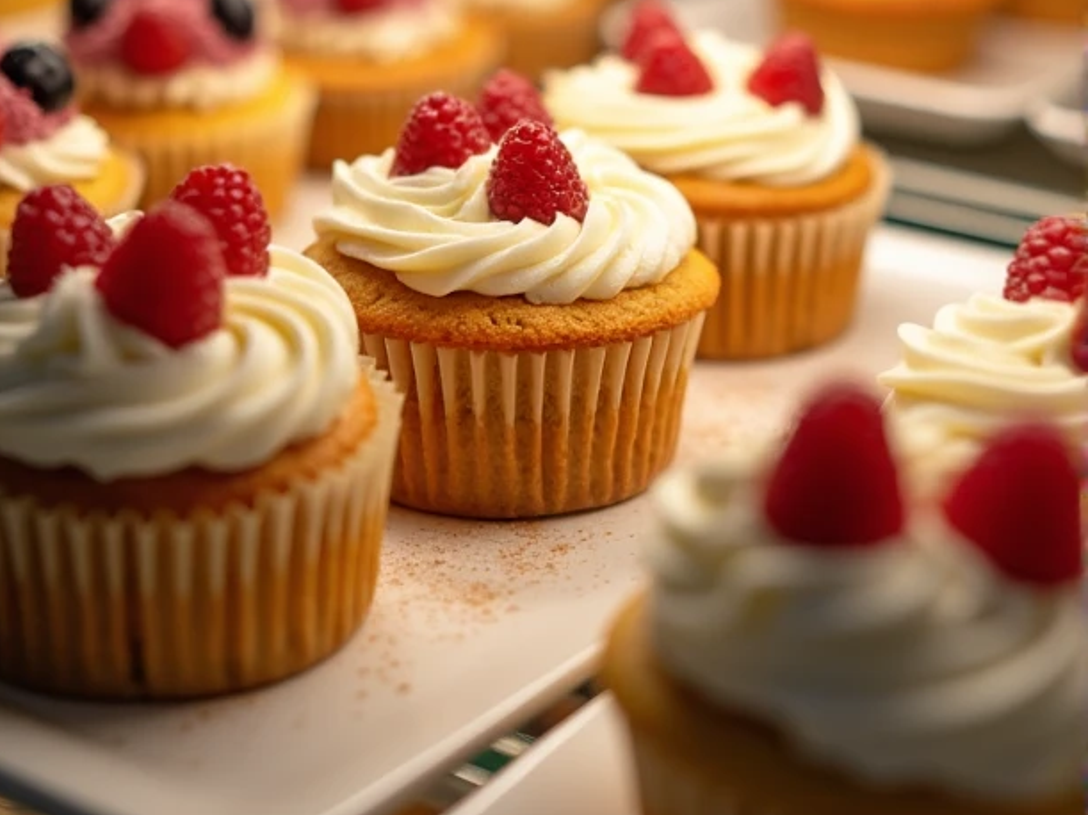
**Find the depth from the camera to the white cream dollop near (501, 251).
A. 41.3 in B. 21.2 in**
B

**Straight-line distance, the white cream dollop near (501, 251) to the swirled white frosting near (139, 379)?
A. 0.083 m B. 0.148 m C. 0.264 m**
A

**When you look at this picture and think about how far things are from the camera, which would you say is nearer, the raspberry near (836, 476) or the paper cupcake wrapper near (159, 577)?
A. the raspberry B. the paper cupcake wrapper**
A

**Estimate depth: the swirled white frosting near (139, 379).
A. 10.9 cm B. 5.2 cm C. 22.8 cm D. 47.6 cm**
D

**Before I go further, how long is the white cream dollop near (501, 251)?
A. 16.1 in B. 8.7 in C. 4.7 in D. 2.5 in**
D

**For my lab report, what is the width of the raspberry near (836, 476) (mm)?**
16 mm.

